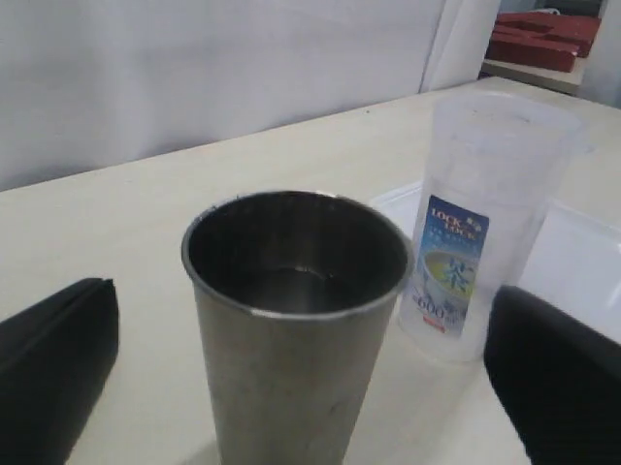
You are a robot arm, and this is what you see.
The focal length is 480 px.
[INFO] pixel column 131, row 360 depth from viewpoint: 308 millimetres
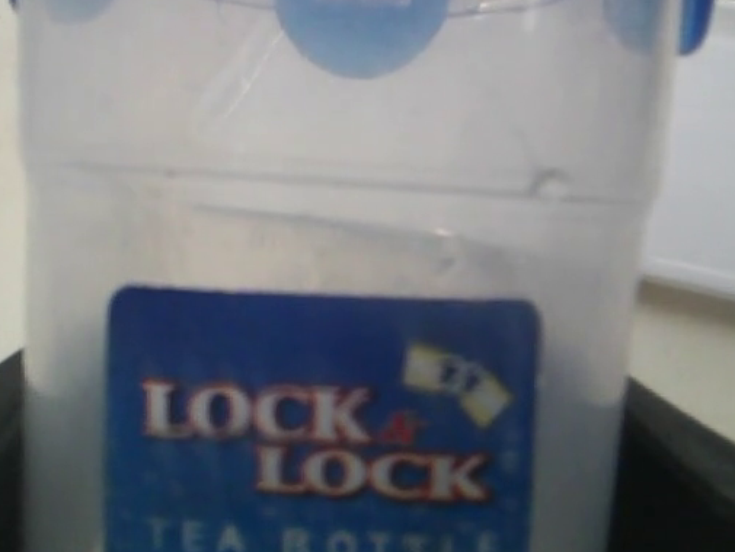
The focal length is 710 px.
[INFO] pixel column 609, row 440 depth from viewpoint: 90 millimetres
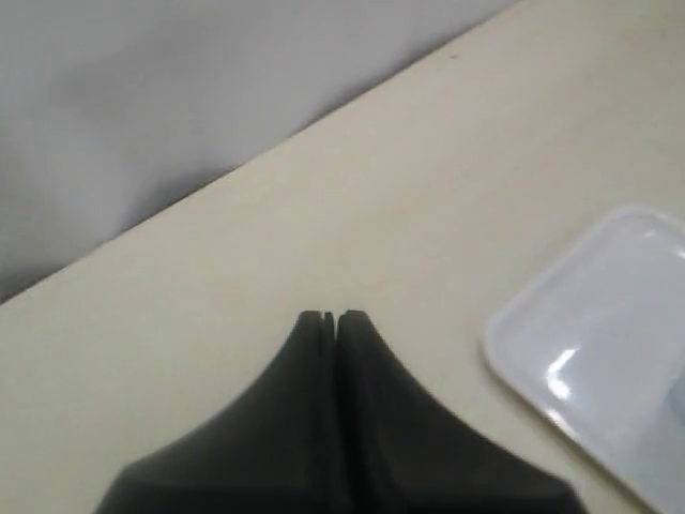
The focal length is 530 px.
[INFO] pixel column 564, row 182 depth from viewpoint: 422 millimetres
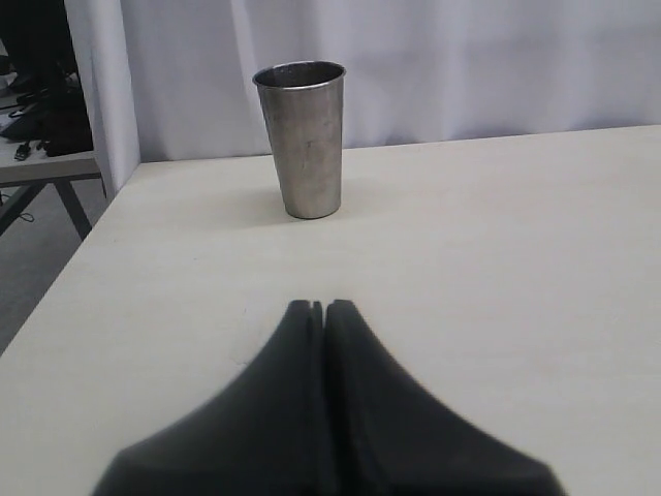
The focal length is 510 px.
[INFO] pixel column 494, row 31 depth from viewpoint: 610 millimetres
